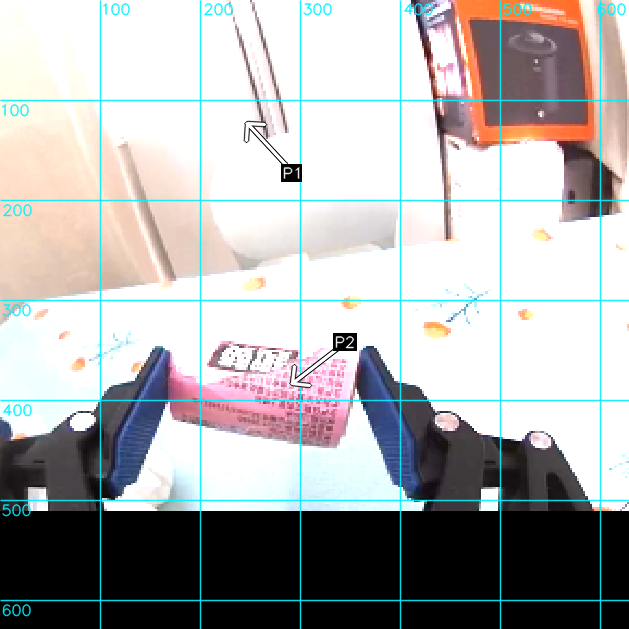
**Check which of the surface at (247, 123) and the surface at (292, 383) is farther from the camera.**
surface at (247, 123)

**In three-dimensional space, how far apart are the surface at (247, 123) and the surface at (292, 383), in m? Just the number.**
1.016

